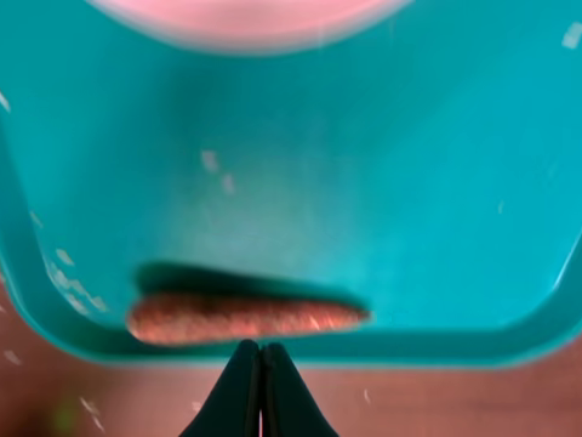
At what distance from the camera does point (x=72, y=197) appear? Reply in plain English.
18.2 cm, roughly.
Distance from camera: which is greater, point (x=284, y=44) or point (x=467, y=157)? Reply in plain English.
Farther: point (x=467, y=157)
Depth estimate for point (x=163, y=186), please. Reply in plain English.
Maybe 18.2 cm.
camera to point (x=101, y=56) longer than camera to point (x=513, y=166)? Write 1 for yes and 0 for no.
0
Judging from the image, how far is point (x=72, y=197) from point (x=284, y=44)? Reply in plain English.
They're about 12.1 cm apart.
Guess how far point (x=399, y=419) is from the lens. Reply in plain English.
I'd say 27.5 cm.
